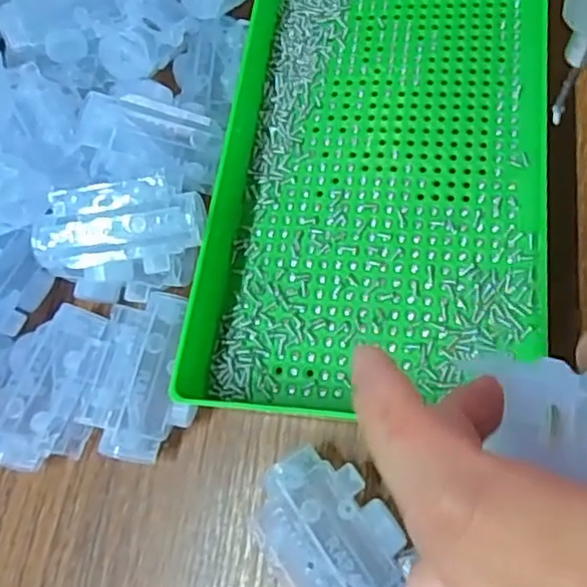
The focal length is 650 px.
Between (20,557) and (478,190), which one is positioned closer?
(478,190)

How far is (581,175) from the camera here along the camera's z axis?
28.5 cm

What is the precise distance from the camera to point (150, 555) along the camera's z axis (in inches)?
11.79

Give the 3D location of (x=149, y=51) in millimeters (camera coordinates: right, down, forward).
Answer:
(-70, -119, 311)

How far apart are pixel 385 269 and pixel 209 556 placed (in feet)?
0.454

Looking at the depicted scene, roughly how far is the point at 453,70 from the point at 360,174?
0.235 feet

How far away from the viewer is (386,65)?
1.030ft

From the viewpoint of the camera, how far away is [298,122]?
318 millimetres

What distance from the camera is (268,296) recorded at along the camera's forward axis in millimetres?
301

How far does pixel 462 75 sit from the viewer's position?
302 mm

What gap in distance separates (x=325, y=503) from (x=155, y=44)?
221mm

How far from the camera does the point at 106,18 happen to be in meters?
0.337

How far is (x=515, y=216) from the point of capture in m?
0.277

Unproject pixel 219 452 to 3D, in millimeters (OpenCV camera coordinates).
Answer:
(-30, 66, 301)

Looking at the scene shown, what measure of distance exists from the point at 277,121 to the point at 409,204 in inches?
3.22

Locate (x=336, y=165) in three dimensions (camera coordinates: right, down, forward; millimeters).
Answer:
(21, -63, 307)

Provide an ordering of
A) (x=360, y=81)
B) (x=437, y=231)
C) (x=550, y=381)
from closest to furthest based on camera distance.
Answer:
(x=550, y=381)
(x=437, y=231)
(x=360, y=81)

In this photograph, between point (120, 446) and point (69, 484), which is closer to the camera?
point (120, 446)

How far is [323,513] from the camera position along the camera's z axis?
25.5cm

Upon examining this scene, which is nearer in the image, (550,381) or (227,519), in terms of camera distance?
(550,381)

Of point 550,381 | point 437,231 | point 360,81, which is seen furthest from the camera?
point 360,81

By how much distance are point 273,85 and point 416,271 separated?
0.124 meters

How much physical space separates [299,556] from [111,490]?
100 millimetres
